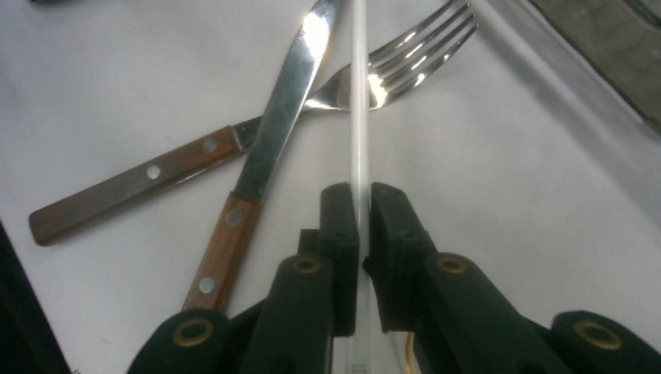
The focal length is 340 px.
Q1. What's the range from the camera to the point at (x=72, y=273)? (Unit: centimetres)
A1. 15 centimetres

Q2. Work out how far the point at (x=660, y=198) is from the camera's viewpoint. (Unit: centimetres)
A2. 12 centimetres

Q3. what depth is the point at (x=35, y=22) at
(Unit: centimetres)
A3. 18 centimetres

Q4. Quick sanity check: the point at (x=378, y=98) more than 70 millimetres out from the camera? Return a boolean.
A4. true

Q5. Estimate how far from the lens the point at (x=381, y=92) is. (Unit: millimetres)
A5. 142 millimetres

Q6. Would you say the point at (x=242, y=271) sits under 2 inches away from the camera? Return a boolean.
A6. false

